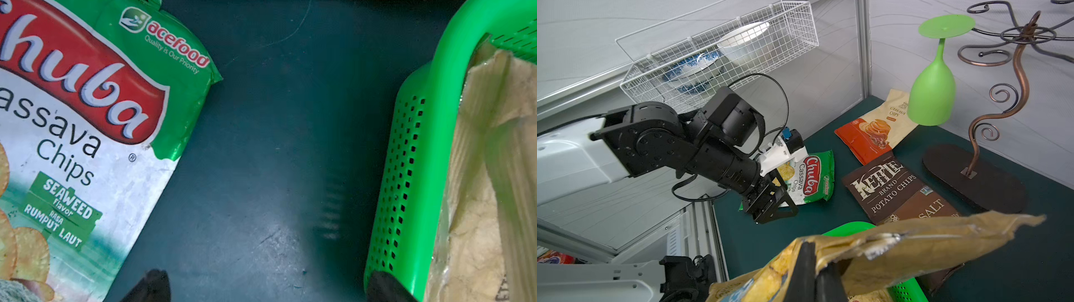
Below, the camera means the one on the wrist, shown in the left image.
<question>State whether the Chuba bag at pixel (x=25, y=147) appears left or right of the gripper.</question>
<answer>left</answer>
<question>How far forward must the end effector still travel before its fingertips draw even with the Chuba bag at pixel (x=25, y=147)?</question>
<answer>around 96 millimeters</answer>
